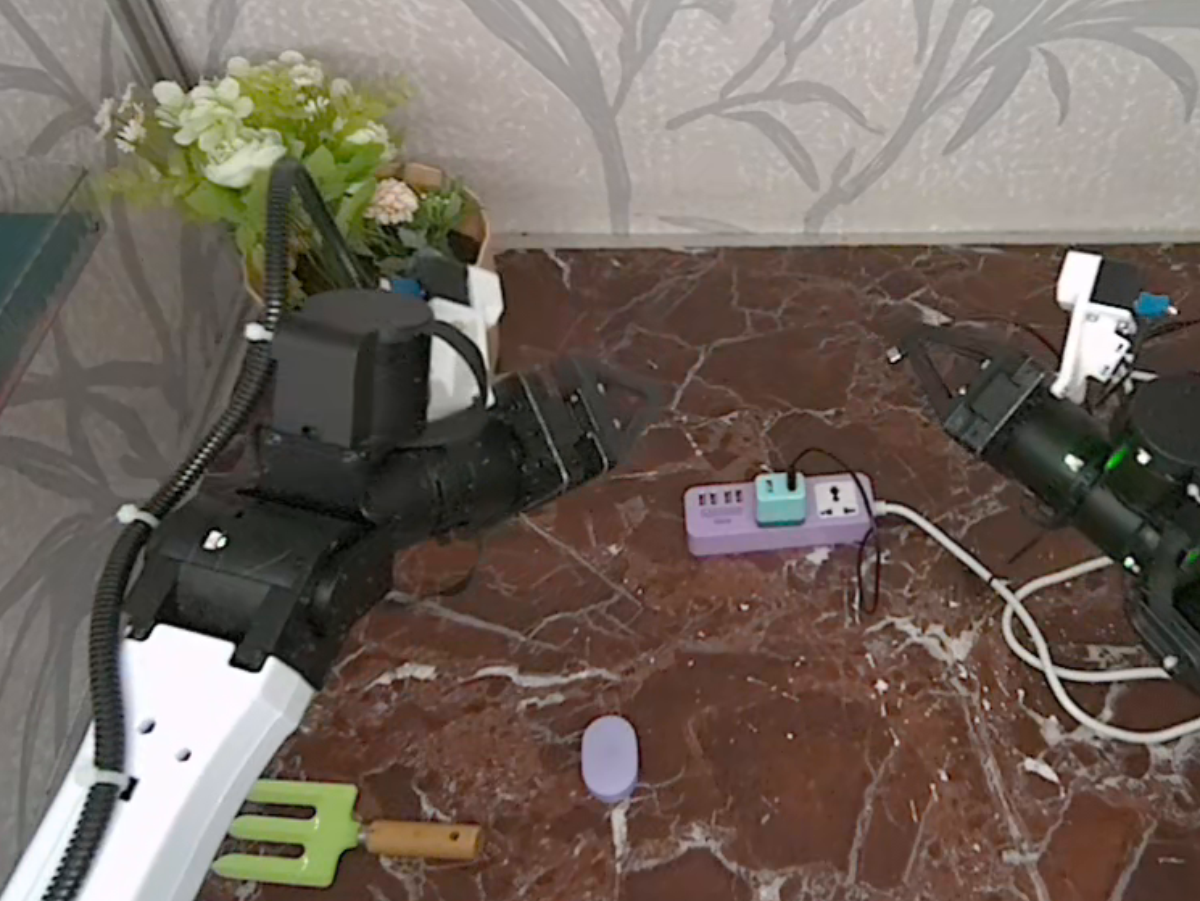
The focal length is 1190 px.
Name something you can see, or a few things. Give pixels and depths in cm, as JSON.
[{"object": "green garden fork wooden handle", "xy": [384, 838], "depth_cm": 83.5}]
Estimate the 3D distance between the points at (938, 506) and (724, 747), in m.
0.279
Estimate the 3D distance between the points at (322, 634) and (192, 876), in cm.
9.7
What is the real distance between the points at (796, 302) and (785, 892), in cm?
55.4
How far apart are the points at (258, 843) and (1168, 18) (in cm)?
100.6
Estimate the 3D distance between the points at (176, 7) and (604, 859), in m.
0.802
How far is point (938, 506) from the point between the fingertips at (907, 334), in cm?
32.1
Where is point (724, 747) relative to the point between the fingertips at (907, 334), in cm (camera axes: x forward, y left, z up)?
14.6, 12.2, -31.2
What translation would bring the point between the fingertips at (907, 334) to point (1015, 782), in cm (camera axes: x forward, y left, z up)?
12.8, -9.6, -33.2
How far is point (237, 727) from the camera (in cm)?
44.7
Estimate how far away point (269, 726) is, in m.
0.464
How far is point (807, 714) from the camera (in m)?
0.914
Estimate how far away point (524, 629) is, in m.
0.961
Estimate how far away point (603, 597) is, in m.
0.980
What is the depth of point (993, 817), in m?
0.862
